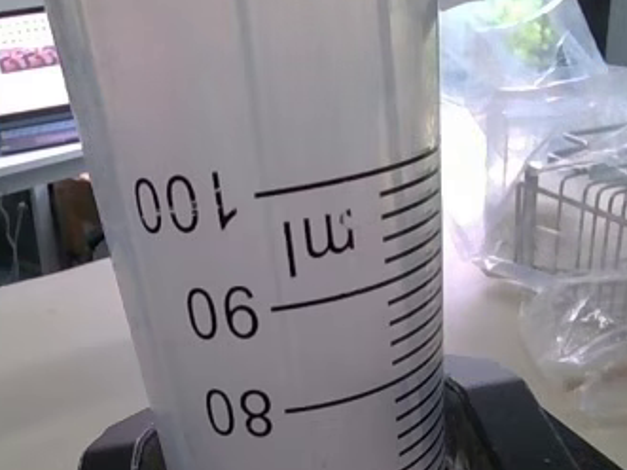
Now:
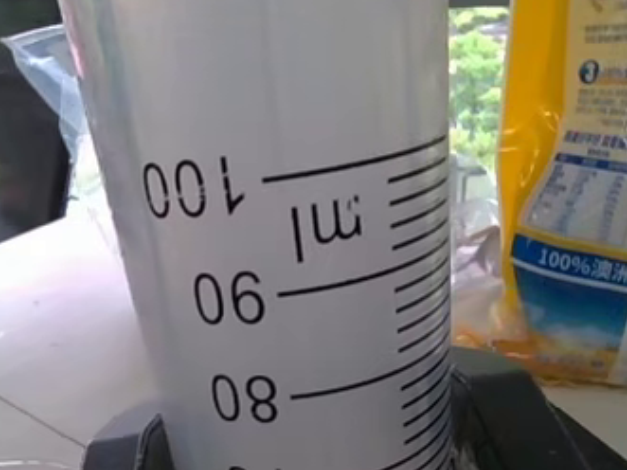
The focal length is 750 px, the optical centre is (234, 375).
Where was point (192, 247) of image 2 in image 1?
moved
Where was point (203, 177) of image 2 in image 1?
moved
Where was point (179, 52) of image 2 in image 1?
moved
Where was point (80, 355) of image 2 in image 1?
hidden
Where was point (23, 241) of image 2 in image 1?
hidden
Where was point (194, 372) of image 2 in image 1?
moved
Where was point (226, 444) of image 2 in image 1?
moved
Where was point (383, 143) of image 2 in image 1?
moved
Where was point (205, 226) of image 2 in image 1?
moved
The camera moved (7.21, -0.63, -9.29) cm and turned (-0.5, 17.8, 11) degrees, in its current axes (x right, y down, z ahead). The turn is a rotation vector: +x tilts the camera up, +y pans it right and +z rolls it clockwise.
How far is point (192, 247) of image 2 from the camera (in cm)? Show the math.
Match in image 1: it moved, so can't triangulate
Depth by eye ≈ 6.5 cm
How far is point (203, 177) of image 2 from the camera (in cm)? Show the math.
Match in image 1: it moved, so can't triangulate
Depth by eye ≈ 6.2 cm
